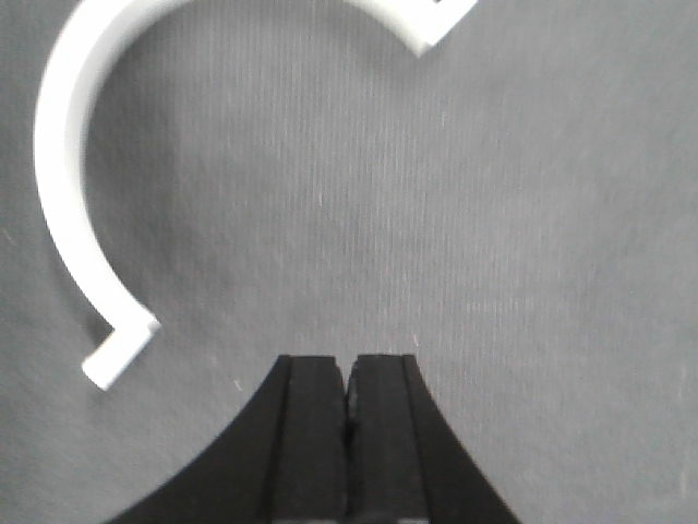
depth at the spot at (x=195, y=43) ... 212 mm
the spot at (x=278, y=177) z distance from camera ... 220 mm
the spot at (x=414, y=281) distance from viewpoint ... 234 mm
